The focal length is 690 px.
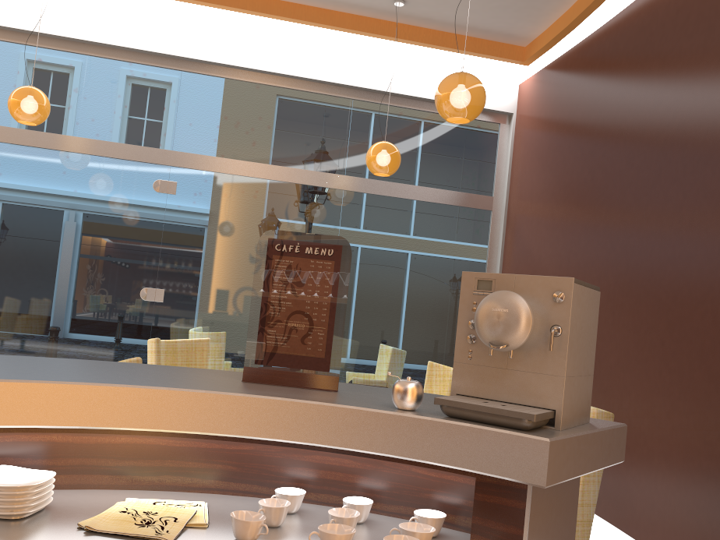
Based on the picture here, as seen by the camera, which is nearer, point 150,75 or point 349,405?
point 349,405

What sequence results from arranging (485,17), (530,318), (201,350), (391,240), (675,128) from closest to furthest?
(530,318) < (675,128) < (201,350) < (485,17) < (391,240)

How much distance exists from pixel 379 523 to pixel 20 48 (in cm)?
601

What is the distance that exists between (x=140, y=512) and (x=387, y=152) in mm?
4521

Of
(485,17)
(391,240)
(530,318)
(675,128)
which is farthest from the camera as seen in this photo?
(391,240)

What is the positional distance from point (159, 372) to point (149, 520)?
47 centimetres

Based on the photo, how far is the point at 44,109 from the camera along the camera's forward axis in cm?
519

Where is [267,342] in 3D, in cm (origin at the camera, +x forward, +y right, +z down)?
(185, -25, 19)

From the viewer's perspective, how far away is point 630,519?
4.38 meters

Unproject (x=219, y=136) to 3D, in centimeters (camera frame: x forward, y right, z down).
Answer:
(648, -132, -125)

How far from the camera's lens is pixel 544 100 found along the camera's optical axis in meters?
6.46

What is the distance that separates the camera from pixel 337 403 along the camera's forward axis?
1.59 metres

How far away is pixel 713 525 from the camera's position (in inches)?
138

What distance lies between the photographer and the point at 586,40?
5.81m

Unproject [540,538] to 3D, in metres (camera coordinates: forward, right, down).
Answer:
(1.53, 0.40, 0.59)

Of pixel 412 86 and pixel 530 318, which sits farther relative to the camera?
pixel 412 86

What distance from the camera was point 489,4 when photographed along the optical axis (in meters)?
5.82

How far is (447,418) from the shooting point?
1527mm

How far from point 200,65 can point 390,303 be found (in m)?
2.88

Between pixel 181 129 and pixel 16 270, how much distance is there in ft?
6.33

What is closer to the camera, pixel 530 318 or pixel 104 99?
pixel 530 318

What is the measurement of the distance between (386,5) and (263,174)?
6.11 ft

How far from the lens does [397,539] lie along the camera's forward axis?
1.41m
